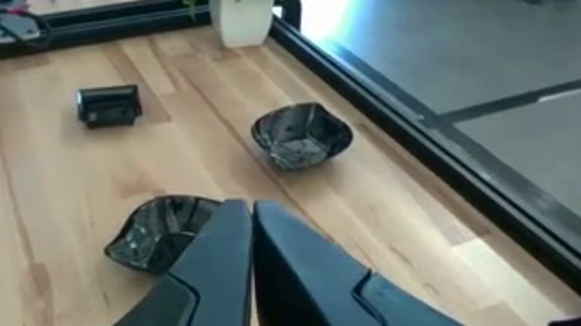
By how much, and which way, is the plate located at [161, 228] off to the side of the gripper in cm? Use a full sentence.

Laterally, the plate lies away from the gripper tips by 4.5 centimeters to the left.

How far is the plate in front of your fingers, counting only the direction they point in cm? Use a full sentence.

The remaining forward travel before the fingers are even with the plate is 28.0 centimeters.

